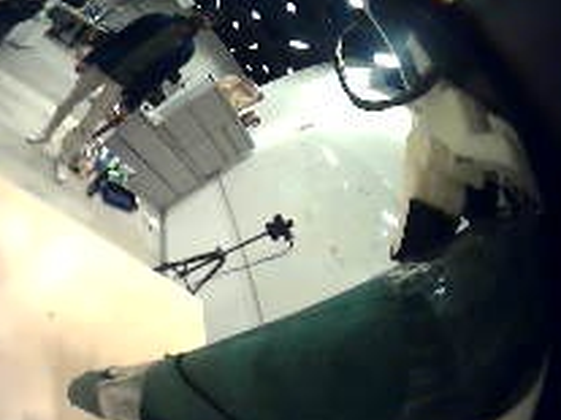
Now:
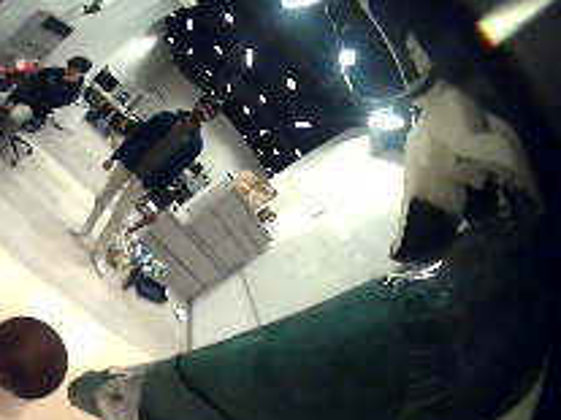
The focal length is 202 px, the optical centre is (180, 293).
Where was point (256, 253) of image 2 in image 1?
[236, 159]
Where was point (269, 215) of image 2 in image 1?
[253, 120]
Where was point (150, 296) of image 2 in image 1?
[118, 203]
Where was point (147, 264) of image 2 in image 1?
[114, 168]
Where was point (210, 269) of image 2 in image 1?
[185, 175]
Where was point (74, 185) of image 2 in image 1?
[32, 96]
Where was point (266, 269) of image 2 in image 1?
[247, 178]
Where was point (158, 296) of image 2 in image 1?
[127, 204]
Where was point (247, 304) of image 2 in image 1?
[225, 214]
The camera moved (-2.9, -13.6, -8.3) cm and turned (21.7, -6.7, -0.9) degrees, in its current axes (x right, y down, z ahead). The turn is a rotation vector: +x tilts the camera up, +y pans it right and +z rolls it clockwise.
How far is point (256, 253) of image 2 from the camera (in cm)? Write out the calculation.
Same point in image 1: (236, 159)
Lens distortion: too large to triangulate
Estimated depth ≈ 203.1 cm
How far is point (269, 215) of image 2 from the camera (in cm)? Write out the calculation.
Same point in image 1: (253, 120)
Lens distortion: too large to triangulate
Estimated depth ≈ 183.3 cm
